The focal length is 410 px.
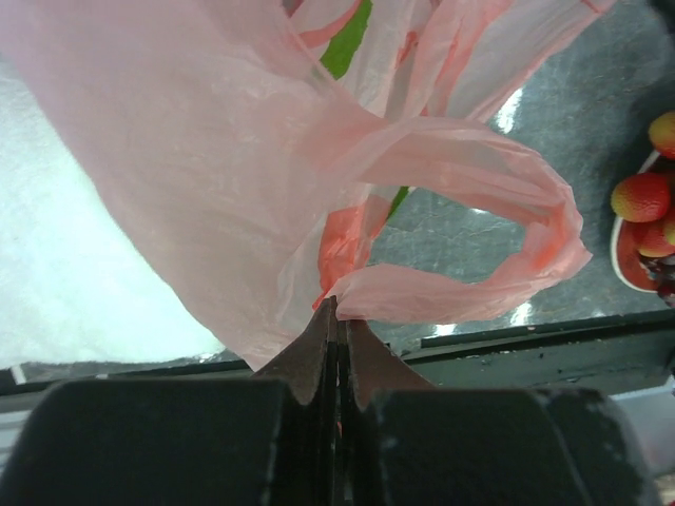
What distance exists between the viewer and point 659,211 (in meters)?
0.315

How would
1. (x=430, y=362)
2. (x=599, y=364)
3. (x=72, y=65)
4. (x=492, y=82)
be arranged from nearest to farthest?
(x=72, y=65), (x=492, y=82), (x=430, y=362), (x=599, y=364)

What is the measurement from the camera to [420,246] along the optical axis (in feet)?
1.153

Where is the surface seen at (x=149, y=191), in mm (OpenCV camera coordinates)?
(-101, -33, 213)

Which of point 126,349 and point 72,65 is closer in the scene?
point 72,65

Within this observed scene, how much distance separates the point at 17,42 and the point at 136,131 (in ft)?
0.183

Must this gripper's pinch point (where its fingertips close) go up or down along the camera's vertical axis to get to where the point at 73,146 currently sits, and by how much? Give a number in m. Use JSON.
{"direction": "up", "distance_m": 0.072}

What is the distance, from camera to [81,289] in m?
0.243

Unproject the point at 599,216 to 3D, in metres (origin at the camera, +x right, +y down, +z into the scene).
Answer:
(0.244, -0.036, 0.389)

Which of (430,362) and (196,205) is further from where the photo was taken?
(430,362)

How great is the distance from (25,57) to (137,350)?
7.18 inches

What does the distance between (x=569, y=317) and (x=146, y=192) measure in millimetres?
446

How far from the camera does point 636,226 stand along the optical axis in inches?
13.81

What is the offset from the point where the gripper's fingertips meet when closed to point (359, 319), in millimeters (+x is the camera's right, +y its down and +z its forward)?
(6, 1, -27)

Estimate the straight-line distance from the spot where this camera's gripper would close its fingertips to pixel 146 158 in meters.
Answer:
0.131

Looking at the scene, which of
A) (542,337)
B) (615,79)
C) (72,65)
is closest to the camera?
(72,65)

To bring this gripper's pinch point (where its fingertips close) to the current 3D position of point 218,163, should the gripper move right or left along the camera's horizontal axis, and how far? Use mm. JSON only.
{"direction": "left", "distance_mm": 61}

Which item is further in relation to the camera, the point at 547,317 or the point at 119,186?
the point at 547,317

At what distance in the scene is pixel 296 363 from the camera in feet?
0.290

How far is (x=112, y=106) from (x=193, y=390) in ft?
0.670

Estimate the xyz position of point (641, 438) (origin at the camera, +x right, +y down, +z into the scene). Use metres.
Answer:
(0.498, 0.307, 0.682)

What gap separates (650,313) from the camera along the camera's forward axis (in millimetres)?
512

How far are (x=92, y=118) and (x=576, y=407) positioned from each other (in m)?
0.226

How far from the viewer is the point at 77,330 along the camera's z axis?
0.262 meters

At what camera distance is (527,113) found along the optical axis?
0.311 m

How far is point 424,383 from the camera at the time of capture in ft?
0.263

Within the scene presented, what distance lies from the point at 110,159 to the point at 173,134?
3.5 cm
